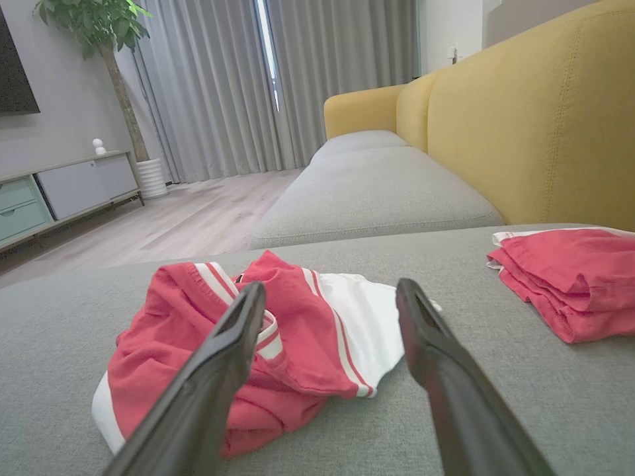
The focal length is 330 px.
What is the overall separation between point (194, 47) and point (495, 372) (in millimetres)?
4214

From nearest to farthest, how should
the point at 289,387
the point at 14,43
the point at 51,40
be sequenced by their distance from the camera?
the point at 289,387
the point at 14,43
the point at 51,40

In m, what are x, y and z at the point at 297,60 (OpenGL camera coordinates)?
(-0.200, 1.835, -3.510)

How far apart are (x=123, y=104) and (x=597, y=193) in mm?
3666

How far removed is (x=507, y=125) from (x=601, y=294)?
0.564 metres

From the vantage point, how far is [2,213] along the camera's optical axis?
184.5 cm

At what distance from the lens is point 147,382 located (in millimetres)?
178

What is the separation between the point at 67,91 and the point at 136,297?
130.11 inches

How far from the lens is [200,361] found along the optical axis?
0.240ft

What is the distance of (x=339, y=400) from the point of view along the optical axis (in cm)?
21.6

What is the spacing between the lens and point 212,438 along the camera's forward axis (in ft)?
0.208

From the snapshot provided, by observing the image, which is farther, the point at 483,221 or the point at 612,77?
the point at 483,221

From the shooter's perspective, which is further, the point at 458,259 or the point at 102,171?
the point at 102,171

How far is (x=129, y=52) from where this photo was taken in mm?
3633

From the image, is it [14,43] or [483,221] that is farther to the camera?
[14,43]

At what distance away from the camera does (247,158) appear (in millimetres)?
3913

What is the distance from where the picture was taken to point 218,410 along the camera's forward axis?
0.223 feet

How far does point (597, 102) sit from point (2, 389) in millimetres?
834

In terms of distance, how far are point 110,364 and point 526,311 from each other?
0.322 m

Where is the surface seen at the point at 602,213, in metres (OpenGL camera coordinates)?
(0.500, 0.045, -0.551)

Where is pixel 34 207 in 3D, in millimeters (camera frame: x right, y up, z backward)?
(-1757, 187, -2029)

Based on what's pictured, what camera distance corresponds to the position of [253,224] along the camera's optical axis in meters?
1.984

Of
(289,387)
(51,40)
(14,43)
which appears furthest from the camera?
(51,40)
